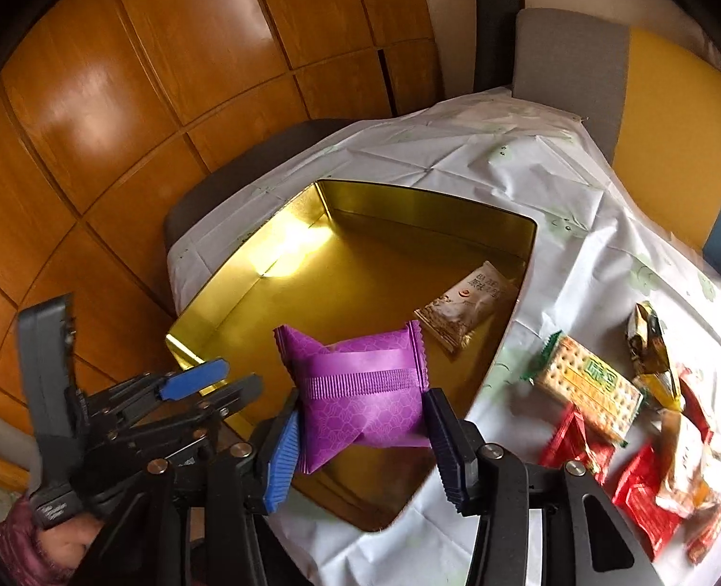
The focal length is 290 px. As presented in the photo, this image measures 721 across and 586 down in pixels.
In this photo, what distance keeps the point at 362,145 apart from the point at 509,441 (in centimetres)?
53.5

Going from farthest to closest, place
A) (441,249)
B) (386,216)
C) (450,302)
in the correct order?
(386,216), (441,249), (450,302)

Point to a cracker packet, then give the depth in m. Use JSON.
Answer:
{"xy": [586, 389], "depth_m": 0.157}

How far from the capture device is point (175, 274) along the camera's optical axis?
1.407ft

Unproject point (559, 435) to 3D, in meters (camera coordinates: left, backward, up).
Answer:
(-0.125, -0.136, -0.086)

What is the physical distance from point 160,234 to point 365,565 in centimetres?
92.6

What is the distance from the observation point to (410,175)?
1.329ft

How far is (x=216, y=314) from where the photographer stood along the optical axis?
305 millimetres

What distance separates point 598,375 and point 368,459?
0.187 meters

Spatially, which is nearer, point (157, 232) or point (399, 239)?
point (399, 239)

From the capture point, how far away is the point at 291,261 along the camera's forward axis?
34.8 cm

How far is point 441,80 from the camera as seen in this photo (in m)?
1.105

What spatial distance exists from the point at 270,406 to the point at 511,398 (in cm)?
20.2

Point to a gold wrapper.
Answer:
(653,351)

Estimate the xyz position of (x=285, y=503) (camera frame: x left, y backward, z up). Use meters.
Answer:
(0.060, -0.179, -0.162)

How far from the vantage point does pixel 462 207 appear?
27.3 centimetres

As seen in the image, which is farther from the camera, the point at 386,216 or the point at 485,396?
the point at 386,216

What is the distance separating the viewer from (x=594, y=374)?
16.1 centimetres

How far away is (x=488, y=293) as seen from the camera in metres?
0.222

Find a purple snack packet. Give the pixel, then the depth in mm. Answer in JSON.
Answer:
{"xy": [358, 394], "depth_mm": 92}
